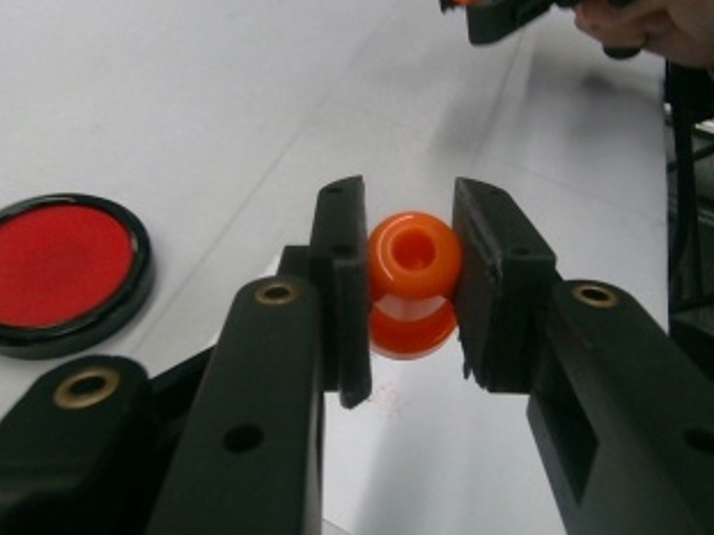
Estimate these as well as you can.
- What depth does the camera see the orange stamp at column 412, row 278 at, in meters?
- I'd say 0.096 meters.
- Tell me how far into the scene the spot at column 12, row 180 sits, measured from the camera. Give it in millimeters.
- About 220 millimeters.
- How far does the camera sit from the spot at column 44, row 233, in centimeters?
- It's roughly 19.1 centimeters from the lens.
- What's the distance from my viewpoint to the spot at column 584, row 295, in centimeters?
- About 7.4 centimeters.
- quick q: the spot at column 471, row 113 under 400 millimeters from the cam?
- yep
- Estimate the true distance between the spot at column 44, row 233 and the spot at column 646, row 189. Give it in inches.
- Looks like 11.6 inches.
